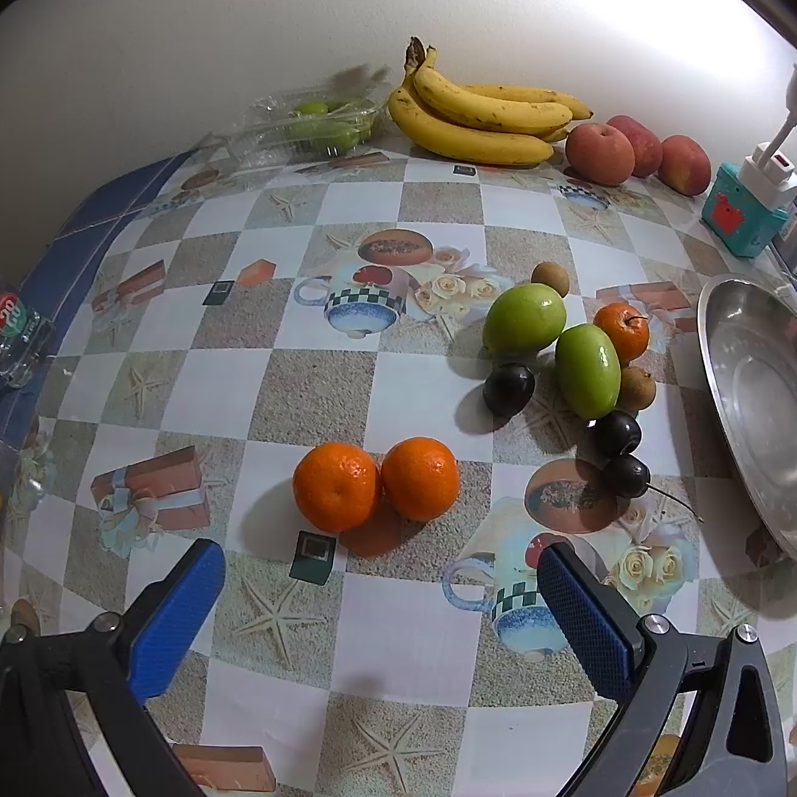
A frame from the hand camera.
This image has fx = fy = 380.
- Moving the center of a region of interest from the brown fruit at [547, 272] over to the smaller orange fruit at [420, 477], is the horizontal move to the right or left?
= left
- If the image's left-right axis were reversed, which side of the brown fruit at [547, 272] would the smaller orange fruit at [420, 477] be on: left or right?
= right
